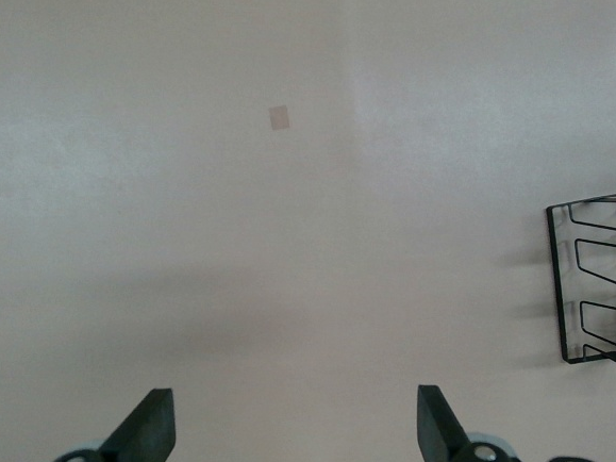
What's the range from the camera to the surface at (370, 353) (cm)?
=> 57.7
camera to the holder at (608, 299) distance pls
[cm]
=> 55.9
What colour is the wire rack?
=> The wire rack is black.
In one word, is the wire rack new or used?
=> Unknown
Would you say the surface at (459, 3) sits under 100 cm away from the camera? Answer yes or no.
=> Yes.
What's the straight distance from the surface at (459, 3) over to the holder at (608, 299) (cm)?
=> 45.4
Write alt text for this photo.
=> A mostly bare, pale surface with a wire rack at the right edge and two dark gripper fingers at the bottom.
